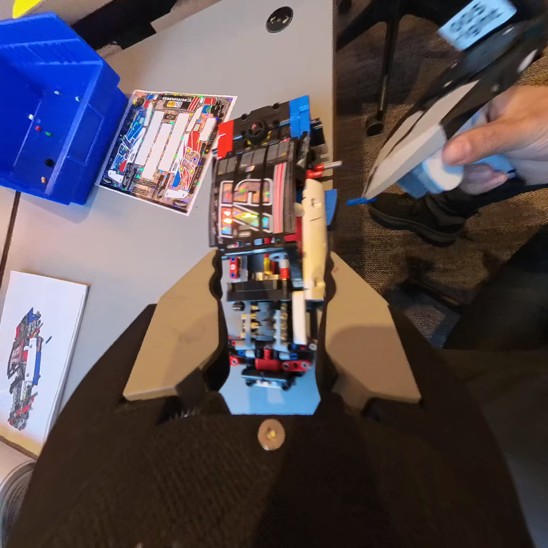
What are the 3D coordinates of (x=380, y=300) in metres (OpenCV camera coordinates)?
(0.043, 0.011, 0.093)

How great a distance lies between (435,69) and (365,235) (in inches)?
26.40

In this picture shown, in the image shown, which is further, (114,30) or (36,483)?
(114,30)

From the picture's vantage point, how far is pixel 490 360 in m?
0.301

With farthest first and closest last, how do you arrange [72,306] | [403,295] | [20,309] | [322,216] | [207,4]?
[403,295] > [207,4] > [20,309] > [72,306] > [322,216]

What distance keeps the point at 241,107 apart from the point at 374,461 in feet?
1.130

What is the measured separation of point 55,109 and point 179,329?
621mm

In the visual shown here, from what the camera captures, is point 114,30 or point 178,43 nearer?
point 178,43

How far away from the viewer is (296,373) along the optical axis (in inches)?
7.67

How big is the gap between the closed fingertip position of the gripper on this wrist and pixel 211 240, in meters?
0.062

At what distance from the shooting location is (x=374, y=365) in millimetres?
68

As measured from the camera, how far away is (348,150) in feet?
3.060

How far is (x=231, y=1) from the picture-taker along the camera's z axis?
31.6cm

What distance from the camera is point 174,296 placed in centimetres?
9.5

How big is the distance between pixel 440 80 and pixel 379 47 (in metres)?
1.097

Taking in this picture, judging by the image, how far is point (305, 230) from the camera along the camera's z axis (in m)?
0.179

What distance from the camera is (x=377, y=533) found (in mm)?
38

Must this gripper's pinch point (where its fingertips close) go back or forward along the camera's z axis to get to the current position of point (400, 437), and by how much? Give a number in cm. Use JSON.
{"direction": "back", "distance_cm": 10.3}

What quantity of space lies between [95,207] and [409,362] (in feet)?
1.457

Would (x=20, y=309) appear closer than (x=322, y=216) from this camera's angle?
No

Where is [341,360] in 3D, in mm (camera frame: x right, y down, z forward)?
(21, 26, 70)

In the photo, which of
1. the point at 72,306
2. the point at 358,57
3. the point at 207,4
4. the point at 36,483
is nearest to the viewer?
the point at 36,483

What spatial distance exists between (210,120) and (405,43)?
1.122 meters

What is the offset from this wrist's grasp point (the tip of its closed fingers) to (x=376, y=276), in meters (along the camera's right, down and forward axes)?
(0.368, 0.024, 0.676)

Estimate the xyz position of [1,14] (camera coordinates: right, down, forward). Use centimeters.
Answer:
(-45.5, -43.4, 38.4)

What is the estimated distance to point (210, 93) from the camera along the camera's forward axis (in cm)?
30.4

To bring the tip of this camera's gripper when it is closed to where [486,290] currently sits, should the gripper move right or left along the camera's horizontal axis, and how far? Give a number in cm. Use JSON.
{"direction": "right", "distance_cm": 40.5}
